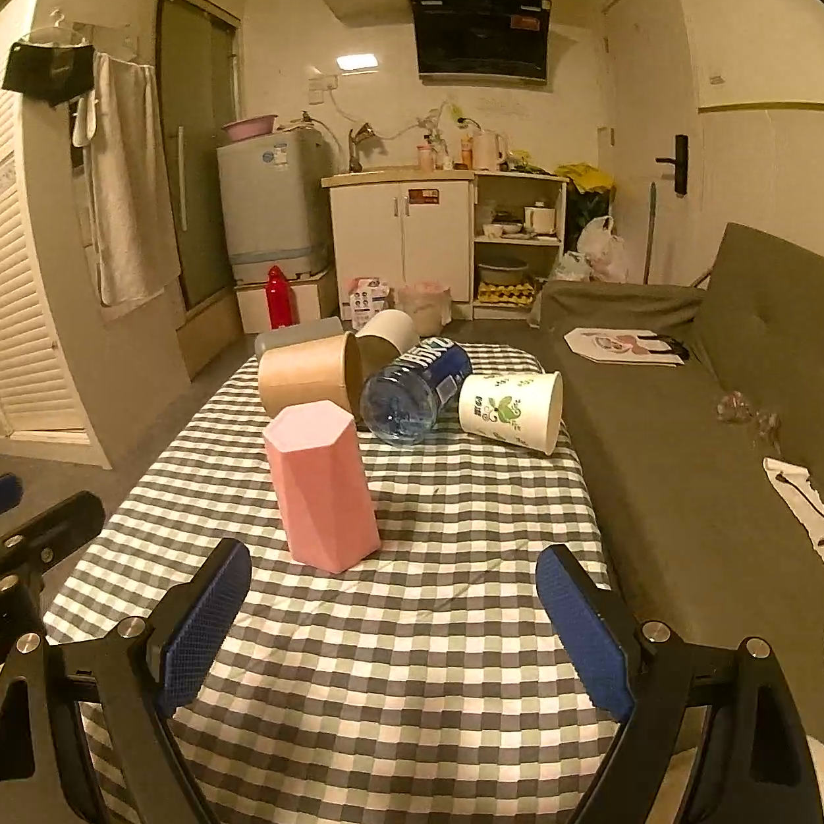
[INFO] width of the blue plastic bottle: 0.060 meters
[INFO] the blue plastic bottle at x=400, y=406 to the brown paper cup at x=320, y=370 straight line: 0.079 meters
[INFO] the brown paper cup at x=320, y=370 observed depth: 0.353 meters
